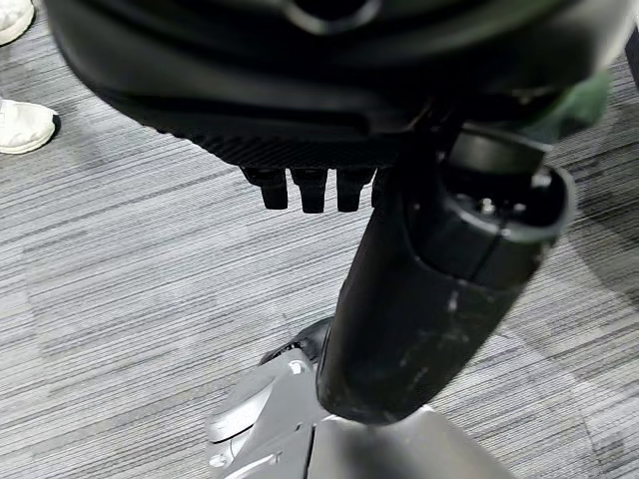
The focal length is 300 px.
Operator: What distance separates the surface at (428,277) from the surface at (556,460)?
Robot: 30.1 inches.
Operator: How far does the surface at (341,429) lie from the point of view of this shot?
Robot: 5.6 inches.
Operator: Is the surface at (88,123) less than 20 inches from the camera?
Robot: Nope.
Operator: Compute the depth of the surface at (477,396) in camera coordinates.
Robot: 23.5 inches.
